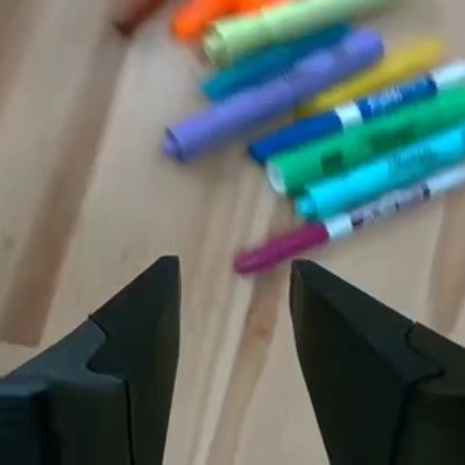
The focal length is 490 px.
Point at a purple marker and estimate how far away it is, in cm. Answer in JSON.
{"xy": [215, 126], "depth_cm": 22.0}
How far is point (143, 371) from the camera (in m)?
0.06
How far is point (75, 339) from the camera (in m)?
0.07
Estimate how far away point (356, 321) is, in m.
0.08
